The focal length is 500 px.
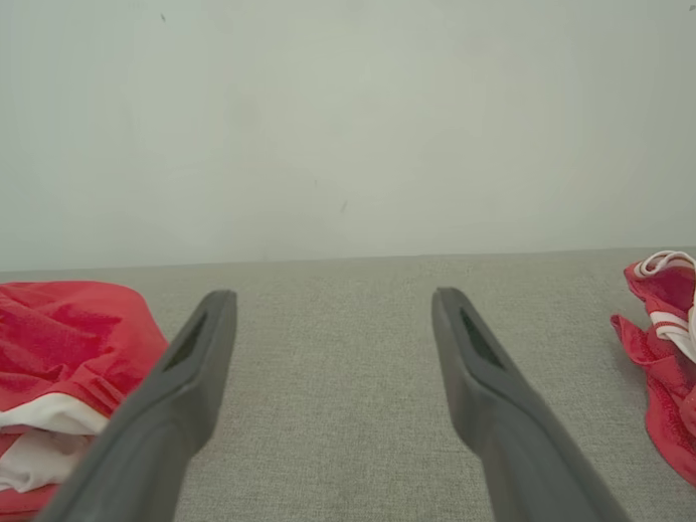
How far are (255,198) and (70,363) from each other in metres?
0.389

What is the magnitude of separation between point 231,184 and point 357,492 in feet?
1.487

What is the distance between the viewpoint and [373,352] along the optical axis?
33.3 centimetres

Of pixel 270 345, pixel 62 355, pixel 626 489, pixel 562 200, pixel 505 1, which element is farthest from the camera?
pixel 562 200

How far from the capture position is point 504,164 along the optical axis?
0.558 m

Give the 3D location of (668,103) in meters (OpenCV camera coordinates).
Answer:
(0.334, -0.165, 0.504)

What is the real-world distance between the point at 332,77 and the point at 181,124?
19.3 cm

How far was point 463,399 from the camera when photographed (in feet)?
0.286

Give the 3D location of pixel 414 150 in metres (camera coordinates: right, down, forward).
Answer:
(0.077, -0.127, 0.565)

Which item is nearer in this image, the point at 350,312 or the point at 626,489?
the point at 626,489

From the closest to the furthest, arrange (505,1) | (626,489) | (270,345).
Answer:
(626,489)
(270,345)
(505,1)

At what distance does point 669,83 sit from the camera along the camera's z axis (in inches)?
19.49

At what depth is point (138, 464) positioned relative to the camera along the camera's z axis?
0.068 m

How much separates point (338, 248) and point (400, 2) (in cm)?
29.3

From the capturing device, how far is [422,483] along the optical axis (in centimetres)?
24.3

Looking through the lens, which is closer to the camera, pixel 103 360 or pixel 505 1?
pixel 103 360

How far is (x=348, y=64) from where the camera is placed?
1.750 feet

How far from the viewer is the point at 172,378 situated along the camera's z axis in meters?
0.082

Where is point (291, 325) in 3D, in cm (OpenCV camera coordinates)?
(-4.3, 4.9, 37.3)

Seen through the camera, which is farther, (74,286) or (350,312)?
(350,312)

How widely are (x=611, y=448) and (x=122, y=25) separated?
1.999 feet

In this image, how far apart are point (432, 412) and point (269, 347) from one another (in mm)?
126

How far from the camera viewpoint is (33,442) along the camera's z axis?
24.0 centimetres
